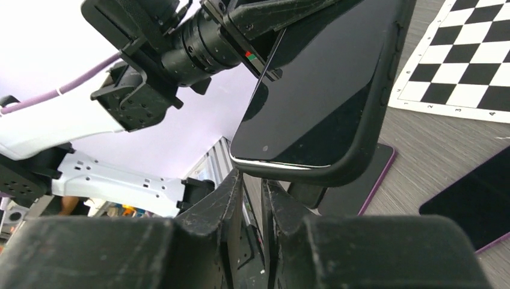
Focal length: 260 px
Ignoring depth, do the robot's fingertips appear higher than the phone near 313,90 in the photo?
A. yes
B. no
B

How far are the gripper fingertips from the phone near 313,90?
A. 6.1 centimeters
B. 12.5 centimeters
A

